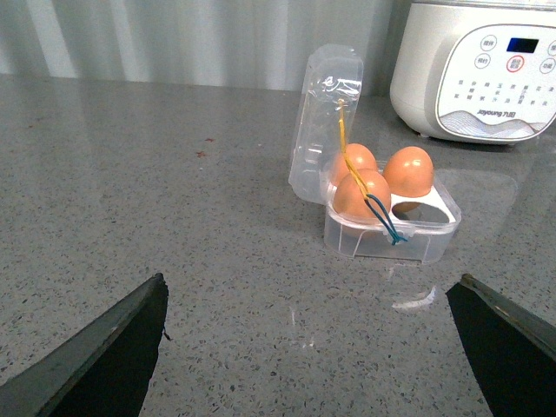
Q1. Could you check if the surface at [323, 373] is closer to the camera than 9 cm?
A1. No.

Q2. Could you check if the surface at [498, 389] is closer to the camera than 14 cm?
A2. Yes.

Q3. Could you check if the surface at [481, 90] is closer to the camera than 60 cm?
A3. Yes.

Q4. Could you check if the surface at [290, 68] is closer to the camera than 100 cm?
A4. Yes.

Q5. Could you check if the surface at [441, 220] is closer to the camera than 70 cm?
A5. Yes.

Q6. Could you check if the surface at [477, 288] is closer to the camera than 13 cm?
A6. Yes.

